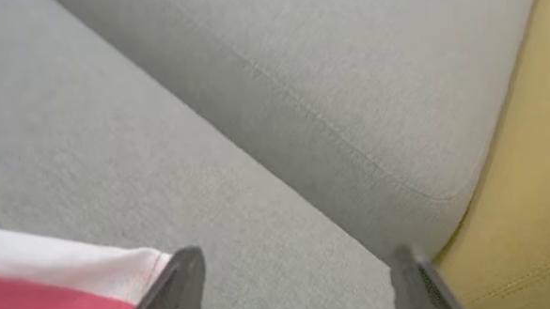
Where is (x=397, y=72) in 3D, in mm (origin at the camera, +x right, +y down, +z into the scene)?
(127, -84, 495)

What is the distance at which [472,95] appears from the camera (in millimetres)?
568

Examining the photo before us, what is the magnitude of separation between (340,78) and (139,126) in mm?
227

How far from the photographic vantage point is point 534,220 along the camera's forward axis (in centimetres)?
39.3

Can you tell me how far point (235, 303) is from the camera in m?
0.239

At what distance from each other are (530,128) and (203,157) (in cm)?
41.4

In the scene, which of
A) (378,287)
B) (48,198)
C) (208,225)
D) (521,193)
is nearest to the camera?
(48,198)

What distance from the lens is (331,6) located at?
1.650 feet

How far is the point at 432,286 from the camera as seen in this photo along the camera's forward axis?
0.091 m

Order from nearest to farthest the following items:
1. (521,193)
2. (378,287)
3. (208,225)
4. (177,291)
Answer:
(177,291) < (208,225) < (378,287) < (521,193)

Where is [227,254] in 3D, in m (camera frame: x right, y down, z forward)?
(-0.027, 0.057, 0.257)

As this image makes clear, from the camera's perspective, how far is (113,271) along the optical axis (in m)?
0.199

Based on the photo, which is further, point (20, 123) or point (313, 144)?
point (313, 144)

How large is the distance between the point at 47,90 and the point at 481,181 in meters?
0.459

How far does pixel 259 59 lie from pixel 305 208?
0.177 metres

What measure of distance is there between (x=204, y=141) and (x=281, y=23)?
0.199 m

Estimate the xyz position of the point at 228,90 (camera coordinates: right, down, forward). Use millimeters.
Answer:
(-43, -58, 448)

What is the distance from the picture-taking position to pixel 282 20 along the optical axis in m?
0.467

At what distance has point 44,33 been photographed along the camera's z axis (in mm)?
309

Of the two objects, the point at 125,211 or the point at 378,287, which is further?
the point at 378,287

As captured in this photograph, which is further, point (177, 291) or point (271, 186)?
point (271, 186)

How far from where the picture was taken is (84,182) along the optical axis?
24.7 centimetres

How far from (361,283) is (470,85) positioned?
375mm
